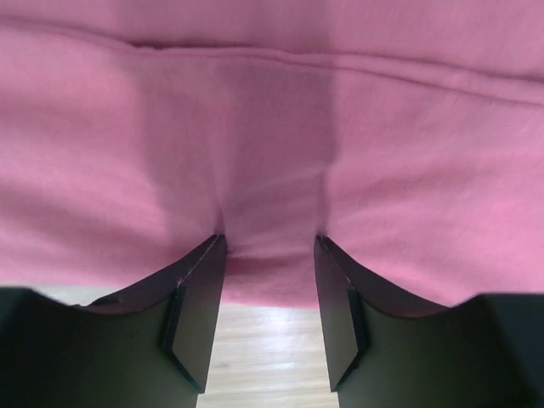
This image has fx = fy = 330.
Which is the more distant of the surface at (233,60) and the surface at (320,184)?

The surface at (320,184)

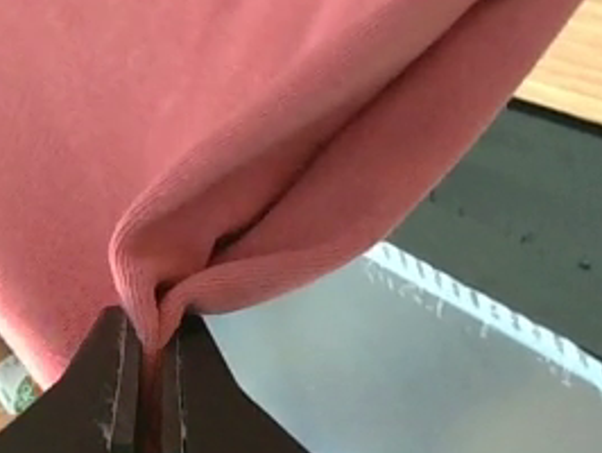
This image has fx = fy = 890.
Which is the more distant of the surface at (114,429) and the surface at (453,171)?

The surface at (453,171)

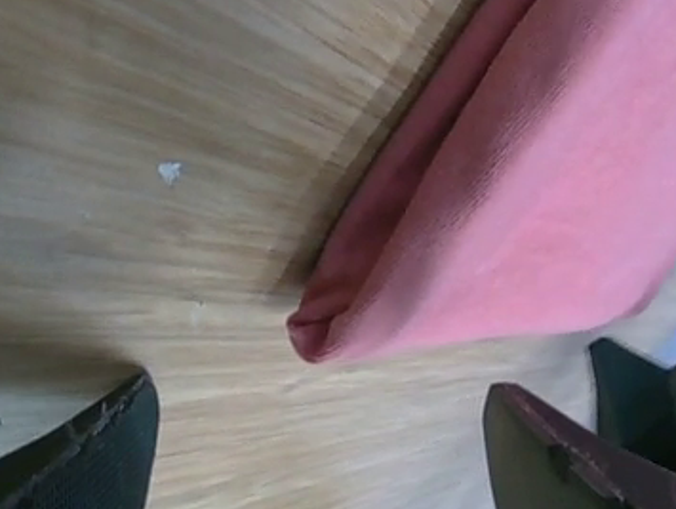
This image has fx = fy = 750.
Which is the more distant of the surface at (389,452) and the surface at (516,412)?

The surface at (389,452)

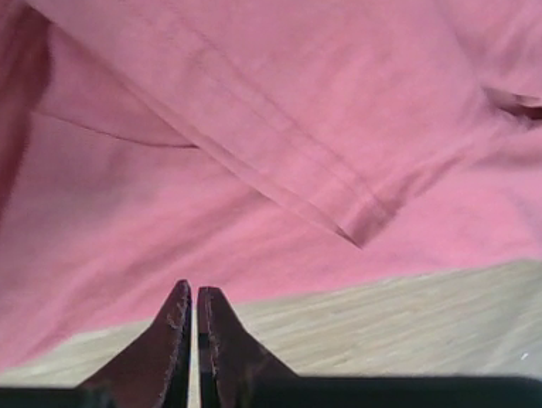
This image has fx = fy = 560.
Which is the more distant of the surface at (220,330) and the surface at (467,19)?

The surface at (467,19)

